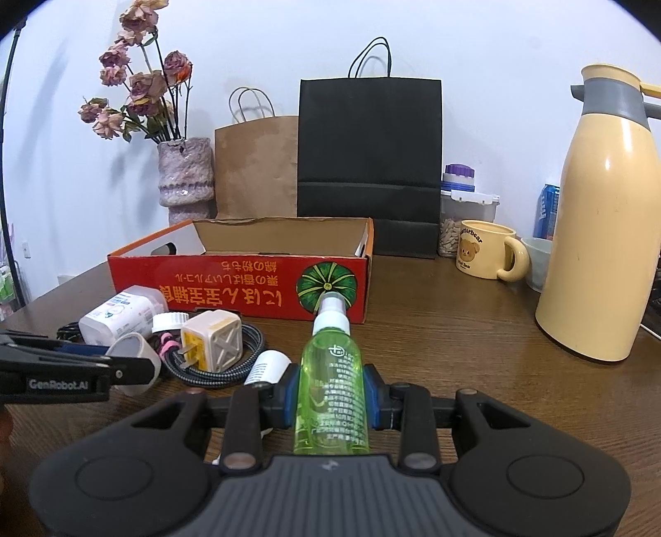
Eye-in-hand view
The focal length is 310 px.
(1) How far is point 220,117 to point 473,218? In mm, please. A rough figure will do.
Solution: Roughly 613 mm
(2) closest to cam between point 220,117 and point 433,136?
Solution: Point 433,136
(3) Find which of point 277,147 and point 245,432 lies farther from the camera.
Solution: Point 277,147
